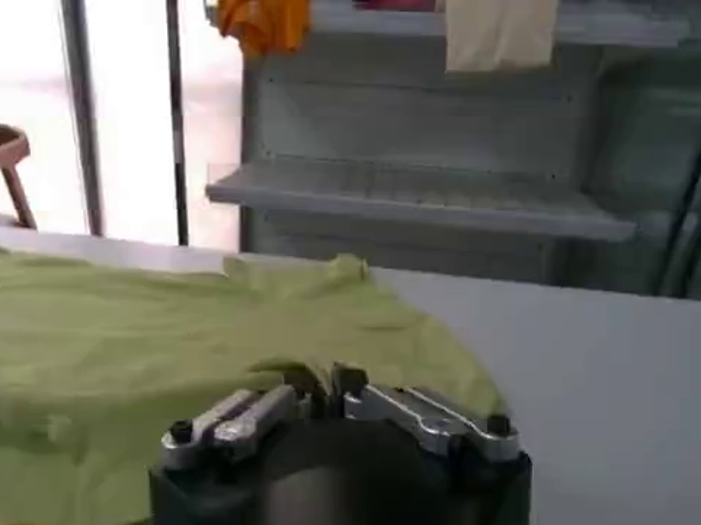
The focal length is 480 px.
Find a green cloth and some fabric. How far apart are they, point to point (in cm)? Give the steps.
Green cloth: pixel (26, 361), depth: about 32.7 cm
Fabric: pixel (499, 31), depth: about 87.7 cm
Gap in the image plane: about 74.1 cm
Depth gap = 87.7 - 32.7 = 55.0 cm
Total distance = sqrt(gap in the image plane^2 + depth gap^2) = sqrt(74.1^2 + 55.0^2) = 92.3 cm
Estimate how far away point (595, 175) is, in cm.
123.6
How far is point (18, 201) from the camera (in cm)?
151.7
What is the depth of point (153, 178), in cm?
175.9
